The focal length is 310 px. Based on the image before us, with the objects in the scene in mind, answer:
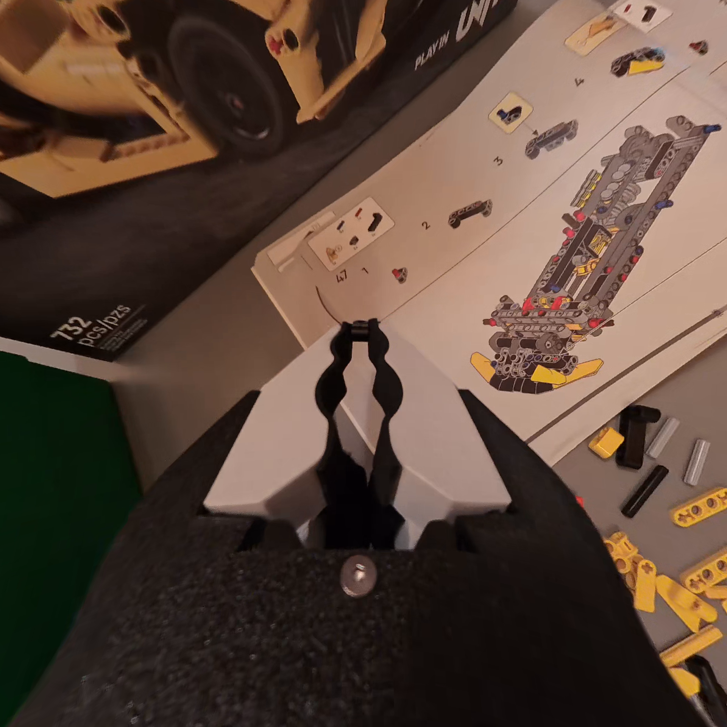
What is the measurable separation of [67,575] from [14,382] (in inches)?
3.62

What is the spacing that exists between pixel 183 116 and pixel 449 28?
0.592ft

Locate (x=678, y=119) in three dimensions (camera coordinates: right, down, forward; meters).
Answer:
(0.159, -0.123, 0.154)

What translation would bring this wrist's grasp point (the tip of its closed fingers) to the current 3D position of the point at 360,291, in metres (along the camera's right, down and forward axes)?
(-0.002, -0.032, 0.043)

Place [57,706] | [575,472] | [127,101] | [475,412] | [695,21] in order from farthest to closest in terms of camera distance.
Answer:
[695,21] > [575,472] > [127,101] > [475,412] > [57,706]

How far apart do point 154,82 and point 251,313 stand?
11.5cm

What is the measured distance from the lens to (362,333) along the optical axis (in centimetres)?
13.6

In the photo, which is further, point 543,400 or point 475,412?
point 543,400

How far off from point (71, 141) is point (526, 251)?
0.219 metres

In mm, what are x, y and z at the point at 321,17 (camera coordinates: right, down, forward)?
(-20, -163, 143)

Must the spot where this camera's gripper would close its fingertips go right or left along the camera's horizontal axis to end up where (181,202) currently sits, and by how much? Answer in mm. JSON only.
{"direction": "left", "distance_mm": 97}

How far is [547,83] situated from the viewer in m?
0.175

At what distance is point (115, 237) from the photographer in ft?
0.502

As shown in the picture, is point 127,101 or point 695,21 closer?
point 127,101

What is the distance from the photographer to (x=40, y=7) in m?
0.093

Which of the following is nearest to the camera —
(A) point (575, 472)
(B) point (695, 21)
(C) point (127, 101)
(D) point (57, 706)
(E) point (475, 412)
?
(D) point (57, 706)

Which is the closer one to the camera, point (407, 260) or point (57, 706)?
point (57, 706)

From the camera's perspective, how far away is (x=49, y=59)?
10.1cm

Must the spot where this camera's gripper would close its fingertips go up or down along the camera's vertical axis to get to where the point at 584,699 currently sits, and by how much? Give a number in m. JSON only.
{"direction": "down", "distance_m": 0.057}

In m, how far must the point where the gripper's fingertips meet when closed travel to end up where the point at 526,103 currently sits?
0.171

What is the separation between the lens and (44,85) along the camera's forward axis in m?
0.104

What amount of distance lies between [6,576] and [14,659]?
0.026m

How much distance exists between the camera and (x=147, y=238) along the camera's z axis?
6.44 inches

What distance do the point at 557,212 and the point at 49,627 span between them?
0.302 metres

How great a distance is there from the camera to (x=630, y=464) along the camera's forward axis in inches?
6.02

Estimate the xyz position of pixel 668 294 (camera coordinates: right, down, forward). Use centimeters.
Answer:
(15.5, -3.5, 15.5)

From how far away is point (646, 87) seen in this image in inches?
6.27
